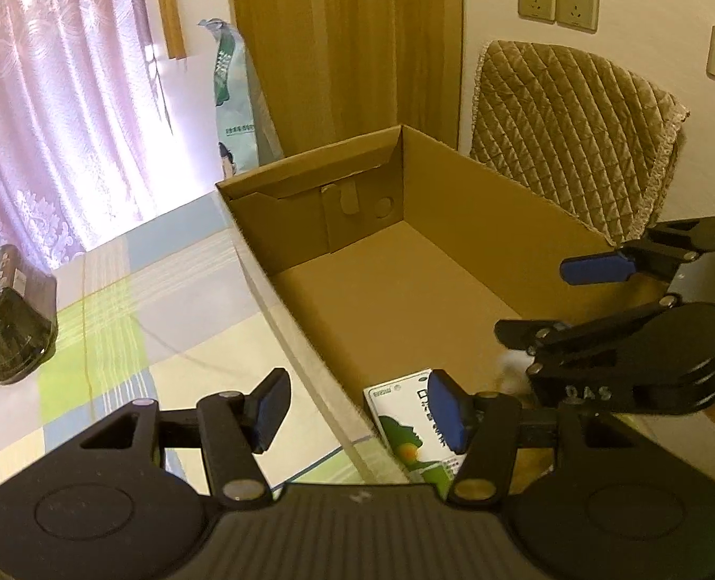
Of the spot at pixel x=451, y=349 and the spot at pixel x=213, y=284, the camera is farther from the spot at pixel x=213, y=284.
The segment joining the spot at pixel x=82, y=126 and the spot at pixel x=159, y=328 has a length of 107.3 centimeters.
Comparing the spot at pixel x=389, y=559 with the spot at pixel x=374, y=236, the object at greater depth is the spot at pixel x=374, y=236.
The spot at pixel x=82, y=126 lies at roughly 97.7 centimeters from the camera.
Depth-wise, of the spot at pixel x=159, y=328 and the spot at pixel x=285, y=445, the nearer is the spot at pixel x=285, y=445.
